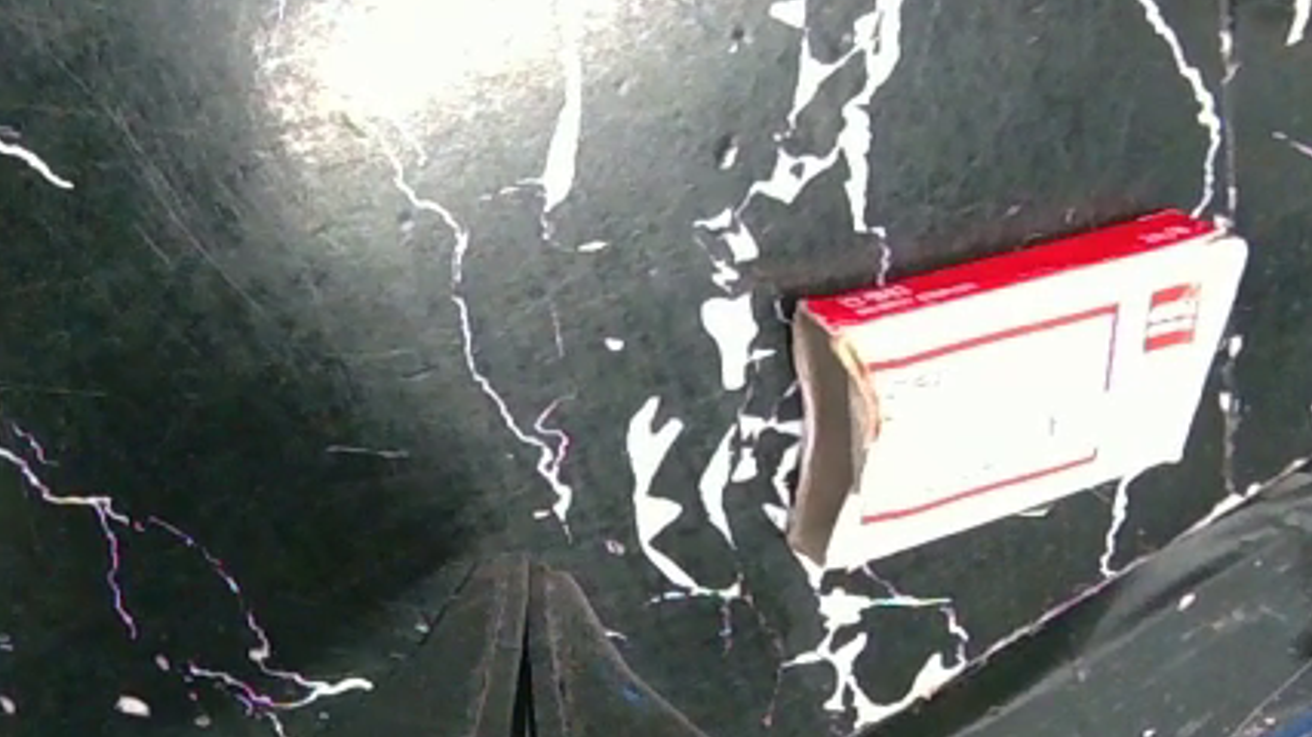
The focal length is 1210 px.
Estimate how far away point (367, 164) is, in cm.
13.6
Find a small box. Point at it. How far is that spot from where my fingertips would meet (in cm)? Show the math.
Where the fingertips would meet: pixel (524, 593), depth ≈ 14.9 cm
Small box: pixel (975, 391), depth ≈ 16.9 cm
Forward = object depth − fingertip depth = 16.9 − 14.9 = 2.0 cm
Right of the fingertips ≈ 6.3 cm
Down from the fingertips ≈ -2.6 cm
Distance = √(forward² + right² + down²) = √(2.0² + 6.3² + (-2.6)²) = 7.1 cm
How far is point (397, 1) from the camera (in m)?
0.129
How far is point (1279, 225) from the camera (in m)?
0.194
